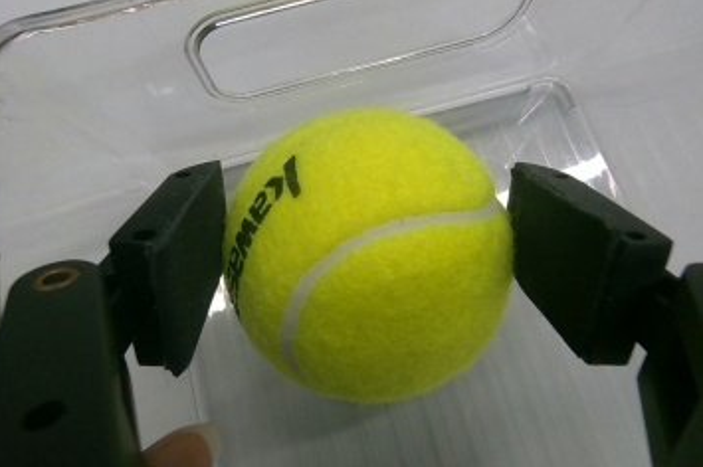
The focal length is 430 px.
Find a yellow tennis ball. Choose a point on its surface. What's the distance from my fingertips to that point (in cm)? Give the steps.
Where the fingertips would meet: at (357, 211), depth ~ 10.8 cm
Yellow tennis ball: at (369, 256), depth ~ 6.6 cm
Forward = object depth - fingertip depth = 6.6 - 10.8 = -4.2 cm
Right of the fingertips ~ 0.0 cm
Down from the fingertips ~ 0.9 cm
Total distance = sqrt(forward**2 + right**2 + down**2) = sqrt((-4.2)**2 + 0.0**2 + 0.9**2) = 4.3 cm
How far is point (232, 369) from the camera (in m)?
0.134
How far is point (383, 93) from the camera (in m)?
0.157
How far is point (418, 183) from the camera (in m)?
0.070
